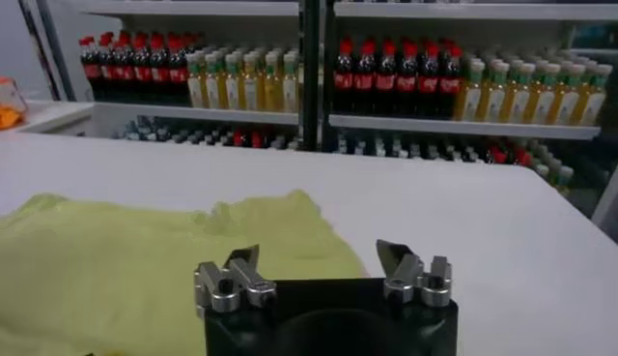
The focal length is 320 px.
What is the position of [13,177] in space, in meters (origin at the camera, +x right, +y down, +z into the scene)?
(-0.527, -0.003, 0.552)

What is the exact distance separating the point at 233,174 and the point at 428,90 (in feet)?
2.567

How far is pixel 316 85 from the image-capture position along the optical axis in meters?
1.026

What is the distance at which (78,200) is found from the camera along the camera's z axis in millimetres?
489

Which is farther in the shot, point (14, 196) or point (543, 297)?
point (14, 196)

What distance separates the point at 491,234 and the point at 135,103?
128.8 centimetres

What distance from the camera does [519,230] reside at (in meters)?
0.438

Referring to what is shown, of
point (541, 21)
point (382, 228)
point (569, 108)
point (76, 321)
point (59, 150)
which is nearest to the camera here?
point (76, 321)

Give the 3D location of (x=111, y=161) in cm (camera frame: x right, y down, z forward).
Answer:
(-39.8, -3.6, 62.2)

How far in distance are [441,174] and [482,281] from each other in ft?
0.884

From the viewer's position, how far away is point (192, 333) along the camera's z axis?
0.292m

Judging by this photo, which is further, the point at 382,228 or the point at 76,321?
the point at 382,228

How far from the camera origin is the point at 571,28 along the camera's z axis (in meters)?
1.196

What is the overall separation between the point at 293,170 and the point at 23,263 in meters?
0.394

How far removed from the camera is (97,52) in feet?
3.854

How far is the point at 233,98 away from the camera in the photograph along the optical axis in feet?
3.873

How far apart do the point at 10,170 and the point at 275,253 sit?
552 mm

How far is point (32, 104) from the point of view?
981 millimetres

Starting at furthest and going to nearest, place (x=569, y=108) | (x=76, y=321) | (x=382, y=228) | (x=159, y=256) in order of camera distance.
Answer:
(x=569, y=108), (x=382, y=228), (x=159, y=256), (x=76, y=321)

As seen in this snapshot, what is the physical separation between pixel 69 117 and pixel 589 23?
1.776 meters

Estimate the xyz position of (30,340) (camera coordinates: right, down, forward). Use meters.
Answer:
(-0.254, 0.144, 0.284)

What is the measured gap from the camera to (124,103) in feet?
4.018

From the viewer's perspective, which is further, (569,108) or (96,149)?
(569,108)
